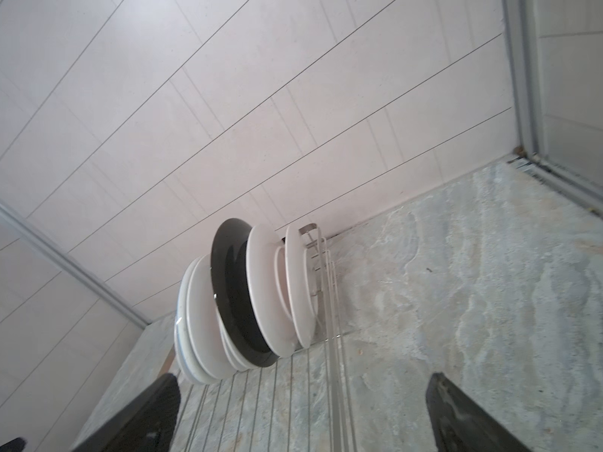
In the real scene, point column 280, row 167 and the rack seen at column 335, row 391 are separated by 17 inches, point to point.
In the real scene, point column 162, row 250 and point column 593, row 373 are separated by 34 inches, point to point.
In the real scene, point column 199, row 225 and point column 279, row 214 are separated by 9 inches, point to point.
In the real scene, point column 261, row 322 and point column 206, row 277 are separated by 5 inches, point to point.
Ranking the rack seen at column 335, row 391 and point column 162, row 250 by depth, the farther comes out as point column 162, row 250.
